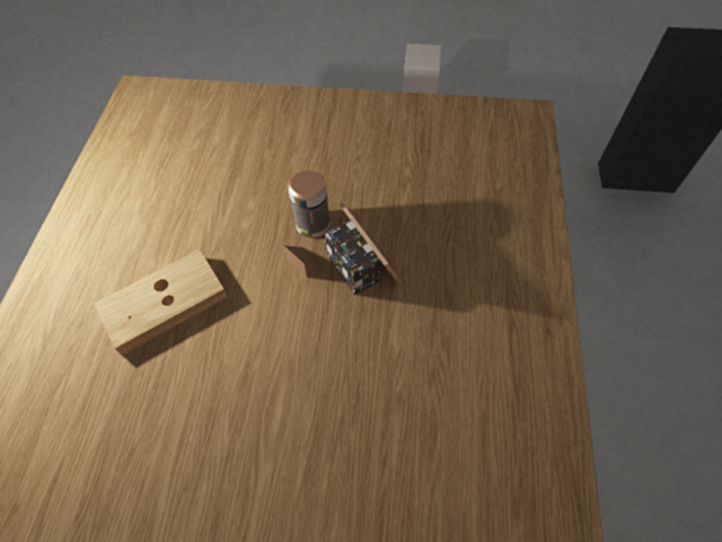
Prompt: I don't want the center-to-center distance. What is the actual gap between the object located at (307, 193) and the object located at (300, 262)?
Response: 2.2 cm

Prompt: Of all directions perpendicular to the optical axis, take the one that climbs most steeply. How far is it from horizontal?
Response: 32°

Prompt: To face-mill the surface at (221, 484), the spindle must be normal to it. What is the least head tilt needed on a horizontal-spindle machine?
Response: 90°

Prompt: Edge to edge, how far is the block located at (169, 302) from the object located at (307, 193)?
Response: 17.6 cm

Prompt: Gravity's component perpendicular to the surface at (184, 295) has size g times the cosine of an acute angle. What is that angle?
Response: 0°

